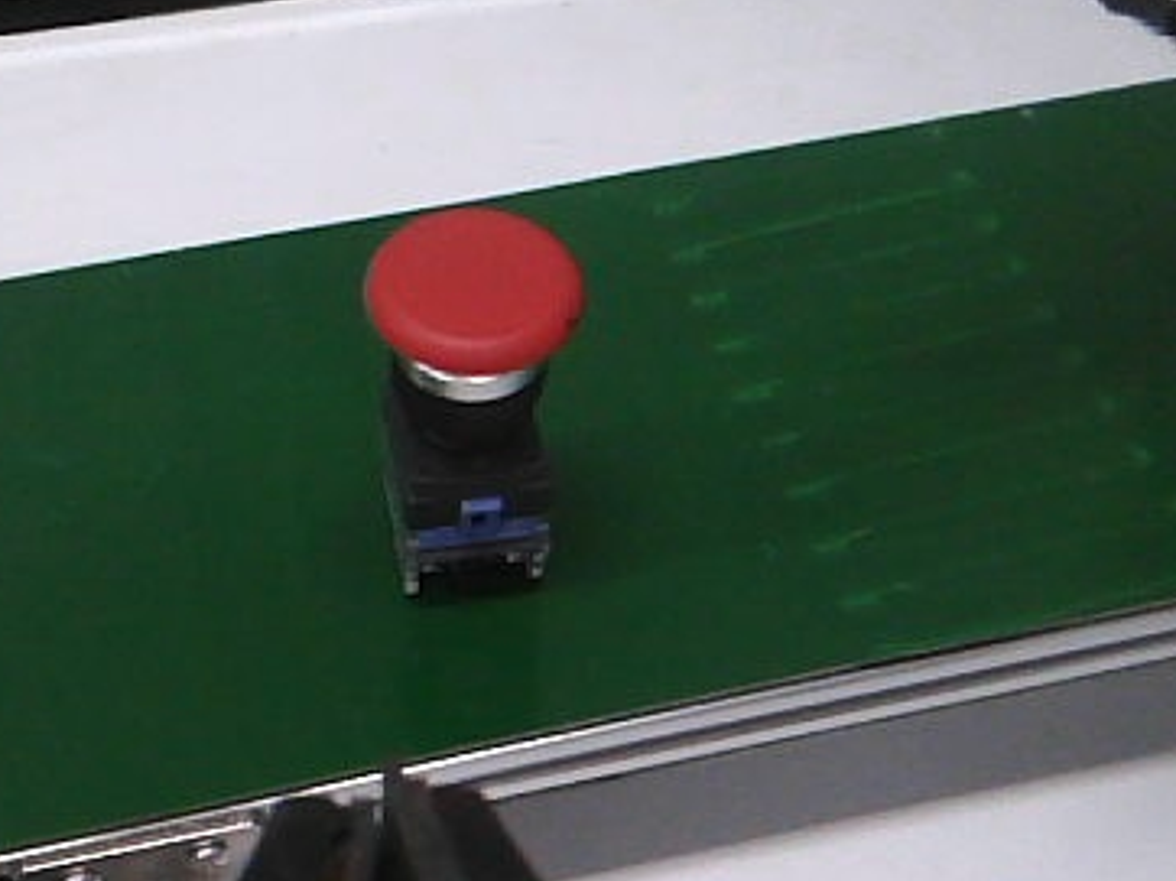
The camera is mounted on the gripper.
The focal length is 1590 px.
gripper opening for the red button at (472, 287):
3.7 centimeters
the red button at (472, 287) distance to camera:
27.2 centimeters
